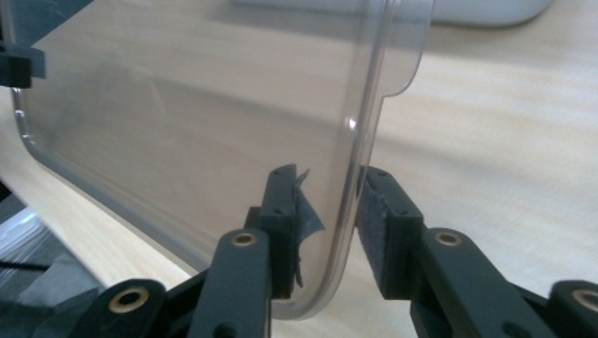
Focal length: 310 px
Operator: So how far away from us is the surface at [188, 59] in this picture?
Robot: 0.290 m
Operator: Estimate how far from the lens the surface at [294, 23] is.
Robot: 0.276 m
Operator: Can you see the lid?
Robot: Yes
